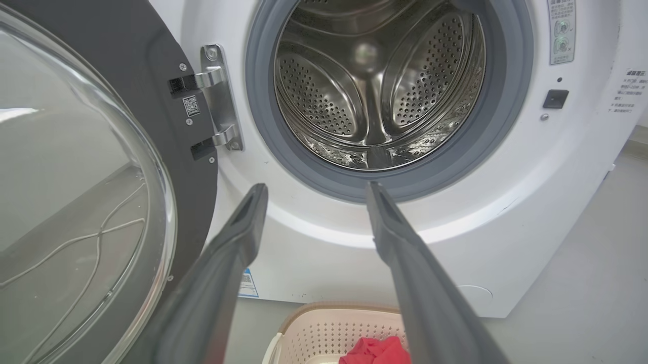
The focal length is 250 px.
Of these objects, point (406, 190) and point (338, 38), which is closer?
point (406, 190)

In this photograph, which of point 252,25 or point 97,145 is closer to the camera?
point 97,145

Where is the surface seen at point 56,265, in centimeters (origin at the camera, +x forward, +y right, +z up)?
(21.5, -24.1, -8.2)

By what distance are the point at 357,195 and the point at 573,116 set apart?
0.952 feet

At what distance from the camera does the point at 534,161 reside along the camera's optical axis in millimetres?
326

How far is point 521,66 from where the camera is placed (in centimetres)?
26.9

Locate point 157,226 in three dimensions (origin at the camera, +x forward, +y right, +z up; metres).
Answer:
(0.227, -0.152, -0.048)

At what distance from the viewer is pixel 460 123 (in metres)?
0.381

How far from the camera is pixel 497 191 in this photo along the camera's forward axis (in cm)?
36.1

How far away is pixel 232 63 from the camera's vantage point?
1.024ft

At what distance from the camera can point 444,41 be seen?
60.4 centimetres

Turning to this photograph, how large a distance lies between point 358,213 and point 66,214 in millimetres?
356

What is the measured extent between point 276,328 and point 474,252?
1.418 ft

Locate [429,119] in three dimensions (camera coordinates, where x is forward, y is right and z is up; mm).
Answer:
(689, 299, 154)

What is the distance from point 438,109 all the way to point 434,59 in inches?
5.06

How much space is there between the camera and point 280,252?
0.465 metres

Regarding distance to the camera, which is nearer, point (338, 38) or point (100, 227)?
point (100, 227)

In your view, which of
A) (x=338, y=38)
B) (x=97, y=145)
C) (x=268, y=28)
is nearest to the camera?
(x=97, y=145)

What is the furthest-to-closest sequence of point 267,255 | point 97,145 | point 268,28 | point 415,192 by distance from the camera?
point 267,255, point 415,192, point 268,28, point 97,145

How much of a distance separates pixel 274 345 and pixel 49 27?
42.8cm

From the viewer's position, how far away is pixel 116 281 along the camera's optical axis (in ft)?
0.835

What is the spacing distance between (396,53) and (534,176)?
1.425 feet

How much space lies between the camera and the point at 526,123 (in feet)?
1.001
